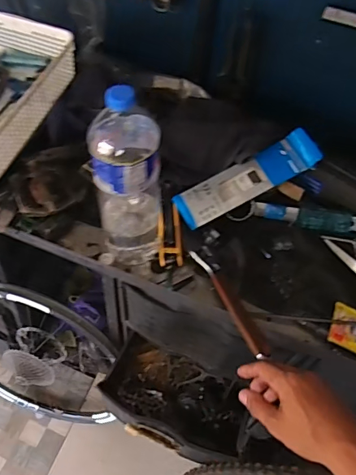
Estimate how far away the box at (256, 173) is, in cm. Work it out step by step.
Edge pixels: (181, 216), (315, 142)
True size ≈ 25.6 cm
Apparent size = √((315 − 181)² + (216 − 142)²) = 153 px
Focal length ≈ 420 px
Depth = focal length × true size ÷ apparent size = 420 × 25.6 ÷ 153 = 70.3 cm
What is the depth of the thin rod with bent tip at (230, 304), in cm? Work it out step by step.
Edge pixels: (197, 252), (265, 359)
True size ≈ 18.7 cm
Apparent size = √((265 − 197)² + (359 − 252)²) = 127 px
Depth = focal length × true size ÷ apparent size = 420 × 18.7 ÷ 127 = 61.8 cm
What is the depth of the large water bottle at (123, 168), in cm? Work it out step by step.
Edge pixels: (122, 84), (125, 268)
True size ≈ 26.0 cm
Apparent size = √((125 − 122)² + (268 − 84)²) = 184 px
Depth = focal length × true size ÷ apparent size = 420 × 26.0 ÷ 184 = 59.3 cm
